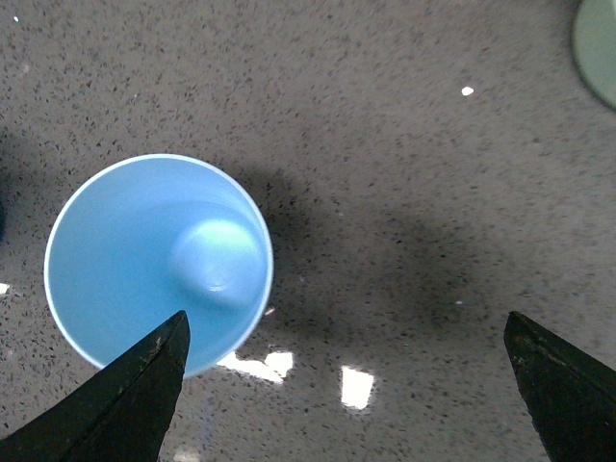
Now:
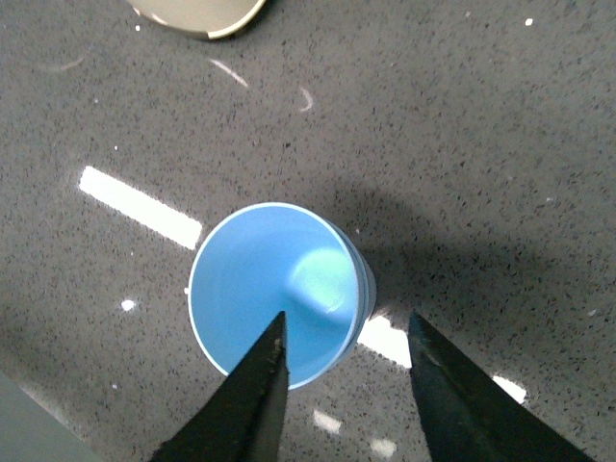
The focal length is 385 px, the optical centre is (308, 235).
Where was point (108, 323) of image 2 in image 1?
out of view
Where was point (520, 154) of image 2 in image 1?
[140, 71]
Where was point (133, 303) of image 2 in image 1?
out of view
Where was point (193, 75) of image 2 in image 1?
out of view
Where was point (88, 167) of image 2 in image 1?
out of view
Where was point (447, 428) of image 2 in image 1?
on the gripper
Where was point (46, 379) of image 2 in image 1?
out of view
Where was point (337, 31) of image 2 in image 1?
out of view
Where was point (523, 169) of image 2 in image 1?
[143, 85]
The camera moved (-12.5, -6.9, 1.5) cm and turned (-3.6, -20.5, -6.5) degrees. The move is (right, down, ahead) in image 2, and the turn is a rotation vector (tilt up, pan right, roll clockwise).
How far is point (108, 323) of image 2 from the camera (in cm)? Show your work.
Match in image 1: out of view, so can't triangulate
Depth by eye ≈ 30.3 cm
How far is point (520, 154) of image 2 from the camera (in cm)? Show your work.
Match in image 1: (140, 71)
Lens distortion: small
Without the rotation = (140, 71) rotated by (3.6, 20.5, 6.5) degrees = (304, 46)
Parallax in x = 304 − 520 = -216 px
Pixels from centre = 304 − 308 = -4 px
Depth = (focal length × move right − pixels from centre × move ahead) / parallax = (385 × (-12.5) − (-4) × 1.5) / (-216) = (-4812.5 − (-6)) / (-216) = -4806.5 / (-216) = 22.3 cm
